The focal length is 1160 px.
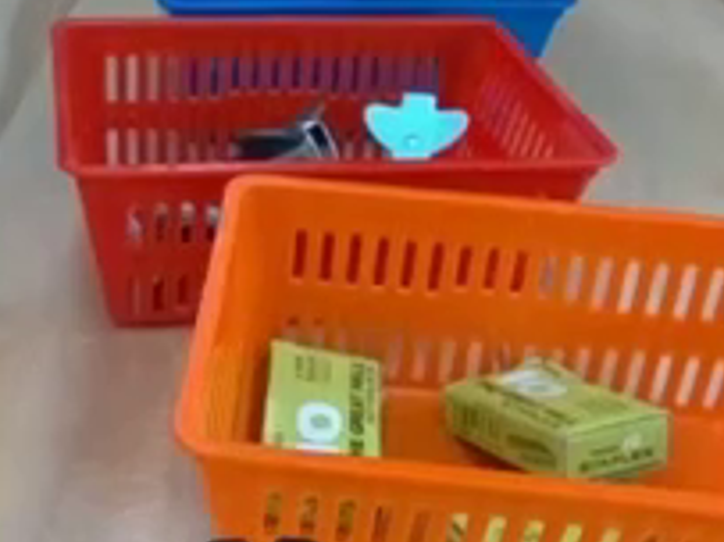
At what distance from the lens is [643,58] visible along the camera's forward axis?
57.6cm

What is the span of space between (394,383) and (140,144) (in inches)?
5.67

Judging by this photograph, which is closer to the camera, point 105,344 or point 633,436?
point 633,436

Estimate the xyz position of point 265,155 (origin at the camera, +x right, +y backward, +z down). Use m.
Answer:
(-0.030, -0.357, -0.034)

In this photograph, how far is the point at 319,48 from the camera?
409 millimetres

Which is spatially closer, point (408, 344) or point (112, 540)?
point (112, 540)

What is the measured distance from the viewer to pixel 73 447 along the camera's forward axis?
0.951ft

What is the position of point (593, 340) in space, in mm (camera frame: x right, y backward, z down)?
(59, -316, 19)

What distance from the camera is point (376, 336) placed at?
1.036ft

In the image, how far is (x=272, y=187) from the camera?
29.6 centimetres

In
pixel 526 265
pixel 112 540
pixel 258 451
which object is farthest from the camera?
pixel 526 265

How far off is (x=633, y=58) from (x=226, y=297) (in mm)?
362

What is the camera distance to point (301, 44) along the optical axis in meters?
0.408

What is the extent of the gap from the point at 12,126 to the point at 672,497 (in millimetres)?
314

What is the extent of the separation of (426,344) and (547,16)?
164 mm

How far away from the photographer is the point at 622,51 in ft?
1.913

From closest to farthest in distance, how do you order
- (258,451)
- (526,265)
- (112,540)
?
(258,451) < (112,540) < (526,265)

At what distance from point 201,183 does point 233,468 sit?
0.386 feet

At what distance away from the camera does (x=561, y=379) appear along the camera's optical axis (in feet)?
0.980

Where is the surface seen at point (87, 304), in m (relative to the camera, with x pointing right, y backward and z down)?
(-0.084, -0.346, 0.010)

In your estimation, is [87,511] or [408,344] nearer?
[87,511]

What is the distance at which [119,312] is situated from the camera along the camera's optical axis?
1.099ft

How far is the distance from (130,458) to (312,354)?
5.4 cm
